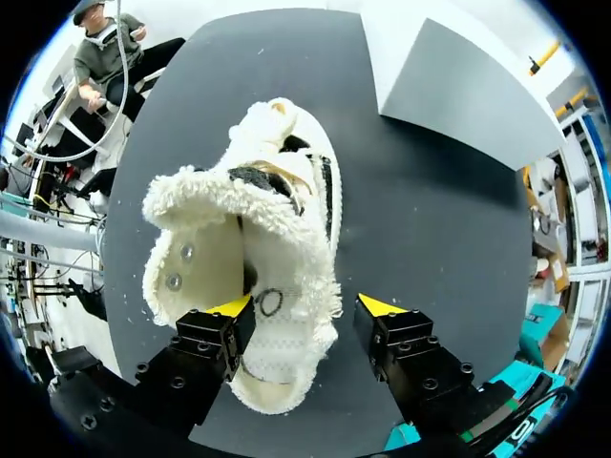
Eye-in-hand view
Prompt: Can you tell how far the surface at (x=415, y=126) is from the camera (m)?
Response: about 0.201m

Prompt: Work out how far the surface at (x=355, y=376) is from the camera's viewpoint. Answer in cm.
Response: about 15.9cm

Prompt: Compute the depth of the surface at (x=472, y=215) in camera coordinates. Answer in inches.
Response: about 7.3in

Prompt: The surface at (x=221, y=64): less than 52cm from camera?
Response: yes

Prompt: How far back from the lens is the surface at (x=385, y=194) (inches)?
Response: about 7.4in

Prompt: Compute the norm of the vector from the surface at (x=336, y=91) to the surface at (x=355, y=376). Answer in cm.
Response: about 32.1cm

